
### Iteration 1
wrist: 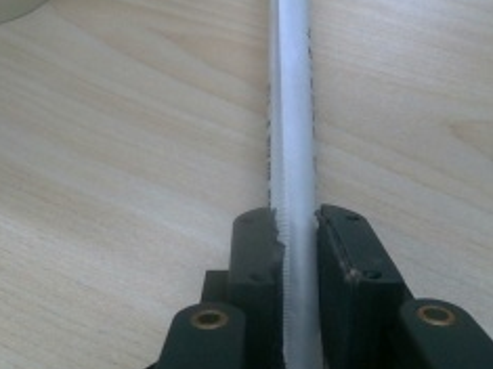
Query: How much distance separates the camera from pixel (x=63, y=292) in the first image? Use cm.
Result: About 11.5 centimetres from the camera.

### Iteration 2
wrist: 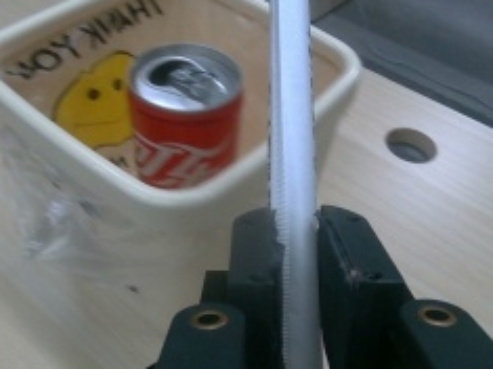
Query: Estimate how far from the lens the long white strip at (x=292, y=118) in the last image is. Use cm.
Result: I'd say 10.8 centimetres.
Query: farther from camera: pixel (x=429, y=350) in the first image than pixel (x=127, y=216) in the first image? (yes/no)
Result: No

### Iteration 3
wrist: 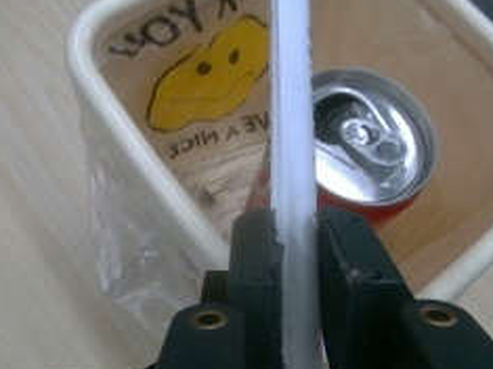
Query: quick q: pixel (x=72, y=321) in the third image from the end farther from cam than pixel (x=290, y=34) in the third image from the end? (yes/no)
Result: No
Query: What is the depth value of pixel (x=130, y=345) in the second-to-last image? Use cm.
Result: Somewhere near 28.4 centimetres.
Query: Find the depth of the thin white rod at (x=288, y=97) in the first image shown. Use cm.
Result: Its depth is about 11.6 centimetres.
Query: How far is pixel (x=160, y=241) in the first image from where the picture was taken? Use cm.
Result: Looks like 12.0 centimetres.
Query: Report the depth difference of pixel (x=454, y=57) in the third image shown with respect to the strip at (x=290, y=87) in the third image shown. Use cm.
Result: Estimated 9.3 centimetres.
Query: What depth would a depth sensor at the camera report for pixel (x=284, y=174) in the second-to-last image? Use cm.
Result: It's roughly 10.0 centimetres from the lens.
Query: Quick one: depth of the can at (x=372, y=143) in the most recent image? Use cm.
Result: 15.5 centimetres, roughly.
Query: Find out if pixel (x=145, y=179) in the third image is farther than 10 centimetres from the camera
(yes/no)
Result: Yes
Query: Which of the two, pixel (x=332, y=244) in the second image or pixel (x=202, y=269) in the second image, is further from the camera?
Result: Pixel (x=202, y=269) in the second image is further.
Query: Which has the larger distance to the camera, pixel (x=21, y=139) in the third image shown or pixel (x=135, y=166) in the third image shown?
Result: Pixel (x=21, y=139) in the third image shown, by depth.
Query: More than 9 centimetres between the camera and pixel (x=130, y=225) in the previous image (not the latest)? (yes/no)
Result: Yes
